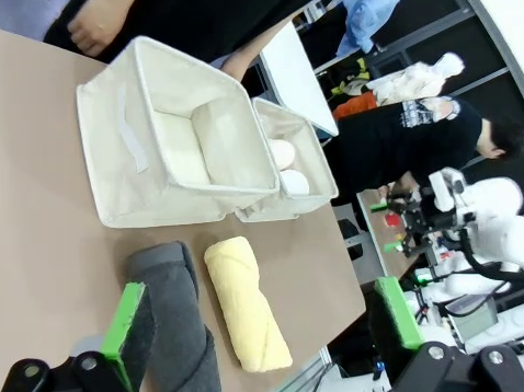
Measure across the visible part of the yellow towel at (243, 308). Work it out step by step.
Real size ≈ 7.0 cm
Opposite edges: (224, 315), (266, 300)
Size in pixels = √((266 − 224)² + (315 − 300)²) = 45 px
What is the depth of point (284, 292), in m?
0.789
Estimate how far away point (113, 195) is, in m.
0.487
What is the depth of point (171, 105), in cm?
66.7
